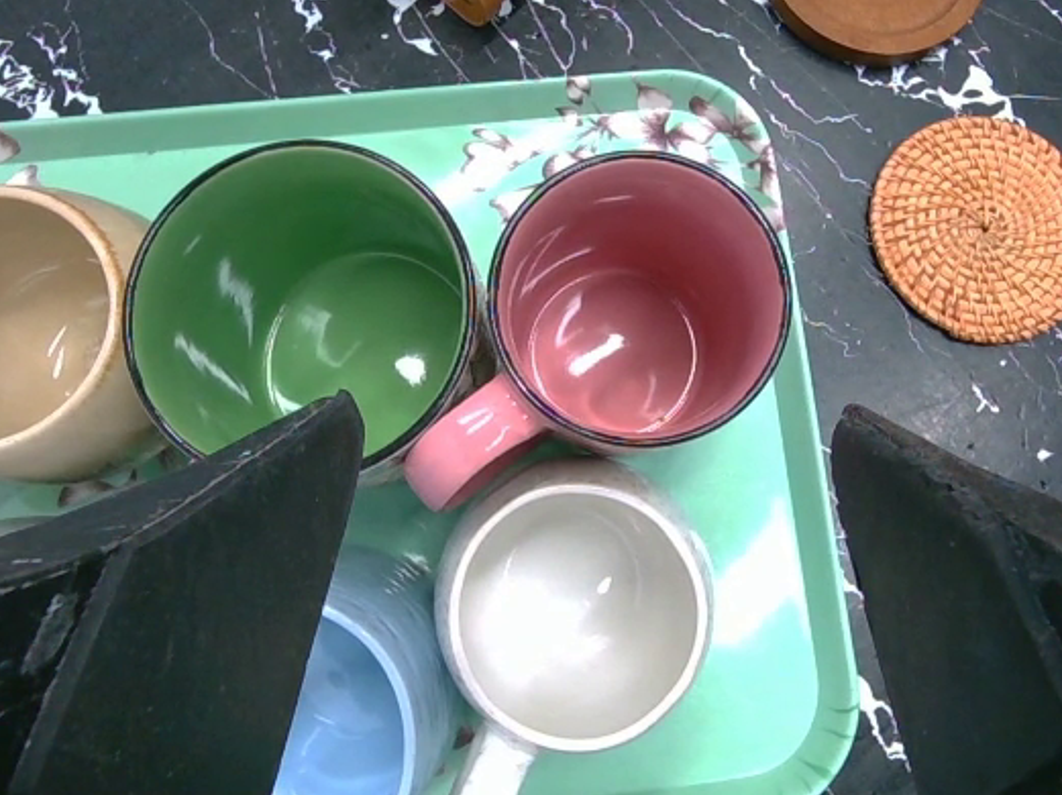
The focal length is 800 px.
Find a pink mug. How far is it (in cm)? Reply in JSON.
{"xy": [641, 288], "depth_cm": 33.7}
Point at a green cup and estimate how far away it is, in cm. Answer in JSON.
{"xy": [304, 276], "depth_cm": 32.1}
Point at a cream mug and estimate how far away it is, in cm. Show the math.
Location: (74, 431)
Edges: (59, 192), (59, 480)
Apparent size = 480 - 192 = 288 px
Actual size: about 9.3 cm
Depth = focal length * actual size / apparent size = 800 * 9.3 / 288 = 25.8 cm
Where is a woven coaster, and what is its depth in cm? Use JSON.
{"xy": [985, 225], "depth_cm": 36.1}
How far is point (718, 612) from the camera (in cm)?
32.3
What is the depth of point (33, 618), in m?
0.07
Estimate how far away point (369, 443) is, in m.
0.32
